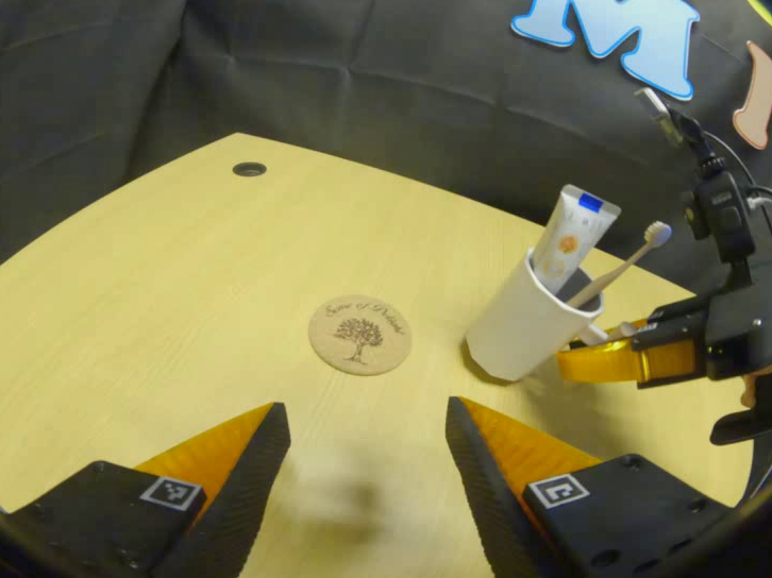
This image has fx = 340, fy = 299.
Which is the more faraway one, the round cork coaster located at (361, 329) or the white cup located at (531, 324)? round cork coaster
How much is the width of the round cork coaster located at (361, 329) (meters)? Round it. 0.09
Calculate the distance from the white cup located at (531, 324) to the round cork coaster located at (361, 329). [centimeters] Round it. 15
